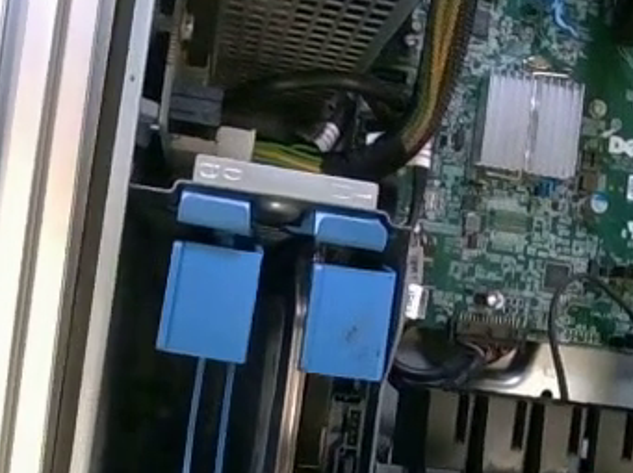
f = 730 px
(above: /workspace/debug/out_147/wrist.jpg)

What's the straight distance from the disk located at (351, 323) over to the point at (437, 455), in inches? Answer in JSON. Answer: {"estimate_in": 3.5}
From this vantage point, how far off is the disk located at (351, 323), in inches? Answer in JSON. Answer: {"estimate_in": 6.9}
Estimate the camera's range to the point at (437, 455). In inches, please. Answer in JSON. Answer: {"estimate_in": 9.5}
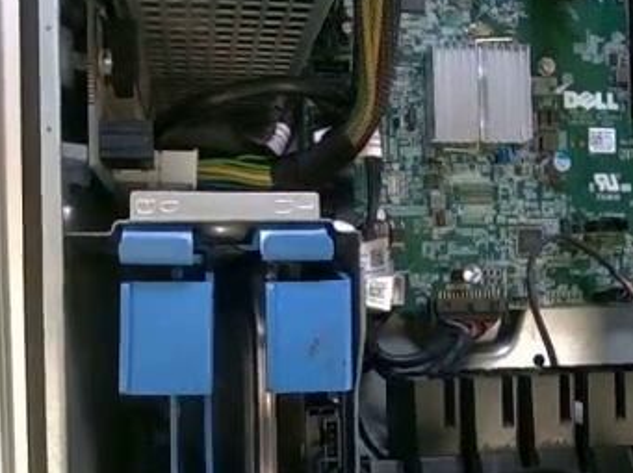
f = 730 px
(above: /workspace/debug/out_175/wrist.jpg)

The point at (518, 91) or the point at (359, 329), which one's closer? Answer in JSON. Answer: {"estimate": "point at (359, 329)"}
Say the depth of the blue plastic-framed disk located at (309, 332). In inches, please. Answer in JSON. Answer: {"estimate_in": 6.8}
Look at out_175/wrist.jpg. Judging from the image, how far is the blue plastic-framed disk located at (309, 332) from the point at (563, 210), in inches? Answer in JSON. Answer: {"estimate_in": 7.9}
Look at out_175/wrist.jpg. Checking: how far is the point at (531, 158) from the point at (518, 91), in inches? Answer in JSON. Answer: {"estimate_in": 1.2}
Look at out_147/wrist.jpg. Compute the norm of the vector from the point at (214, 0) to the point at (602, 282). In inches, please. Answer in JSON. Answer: {"estimate_in": 8.4}
